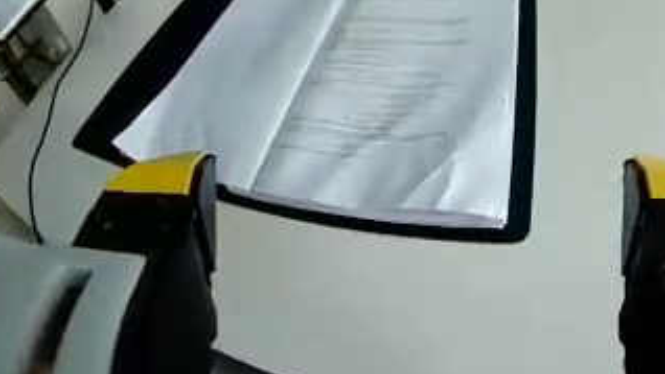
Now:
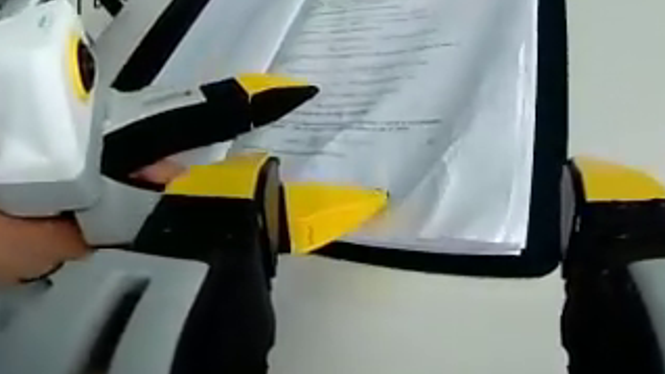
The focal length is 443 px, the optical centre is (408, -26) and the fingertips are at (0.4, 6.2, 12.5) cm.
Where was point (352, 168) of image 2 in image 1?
[379, 166]
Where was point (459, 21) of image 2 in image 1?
[459, 68]
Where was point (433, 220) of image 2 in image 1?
[445, 199]
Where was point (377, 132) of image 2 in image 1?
[397, 141]
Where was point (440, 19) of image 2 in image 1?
[444, 65]
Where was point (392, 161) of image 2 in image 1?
[410, 161]
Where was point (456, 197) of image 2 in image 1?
[462, 184]
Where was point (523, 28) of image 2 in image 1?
[507, 76]
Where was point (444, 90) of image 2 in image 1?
[449, 116]
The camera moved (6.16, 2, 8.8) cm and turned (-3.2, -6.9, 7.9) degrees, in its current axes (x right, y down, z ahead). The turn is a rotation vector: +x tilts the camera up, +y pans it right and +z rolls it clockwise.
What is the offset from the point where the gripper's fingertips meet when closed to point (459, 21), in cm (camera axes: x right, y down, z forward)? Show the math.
In image 1: (459, 68)
Lens distortion: small
Corrected for the turn = (459, 68) rotated by (3.2, 6.9, -7.9) degrees = (524, 33)
Shift in x = 524 - 459 = 65 px
Pixels from centre = 524 - 408 = 116 px
Depth = (focal length * move right - pixels from centre * move ahead) / shift = (443 * 6.16 - 116 * 8.8) / 65 = (2728.88 - 1020.8) / 65 = 1708.08 / 65 = 26.3 cm
Right of the camera = (x - centre x) * depth / focal length = (459 - 408) * 26.3 / 443 = 3.0 cm
Down from the camera = (y - centre y) * depth / focal length = (21 - (-26)) * 26.3 / 443 = 2.8 cm
From the fingertips = (right, down, depth) - fingertips = (3.0, 2.8, 26.3) - (0.4, 6.2, 12.5) = (2.6, -3.4, 13.8) cm
Between the fingers? no
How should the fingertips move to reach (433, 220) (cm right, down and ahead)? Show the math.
In image 1: (445, 199)
Lens distortion: too large to triangulate
Depth ≈ 16.0 cm
Right of the camera ≈ 1.0 cm
Down from the camera ≈ 10.0 cm
From the fingertips = (right, down, depth) - fingertips = (1.0, 10.0, 16.0) - (0.4, 6.2, 12.5) = (0.6, 3.8, 3.5) cm
Between the fingers? no
